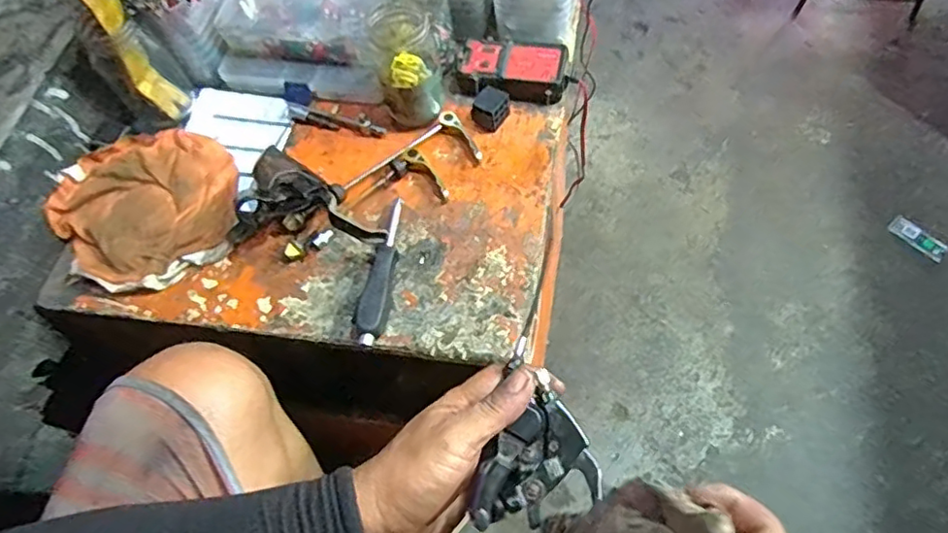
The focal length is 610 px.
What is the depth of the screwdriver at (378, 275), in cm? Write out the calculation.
Edges: (401, 199), (361, 346)
Actual span across the view ≈ 13.5 cm
Apparent span = √((401 - 361)² + (346 - 199)²) = 152 px
Depth = focal length · actual span / apparent span = 610 · 13.5 / 152 = 54.2 cm
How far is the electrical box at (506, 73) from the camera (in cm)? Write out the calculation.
Edges: (455, 69), (567, 75)
Actual span across the view ≈ 11.5 cm
Apparent span = √((567 - 455)² + (75 - 69)²) = 112 px
Depth = focal length · actual span / apparent span = 610 · 11.5 / 112 = 62.6 cm
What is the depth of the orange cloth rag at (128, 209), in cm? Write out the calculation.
Edges: (42, 209), (235, 209)
Actual span across the view ≈ 18.0 cm
Apparent span = 235 - 42 = 193 px
Depth = focal length · actual span / apparent span = 610 · 18.0 / 193 = 56.9 cm
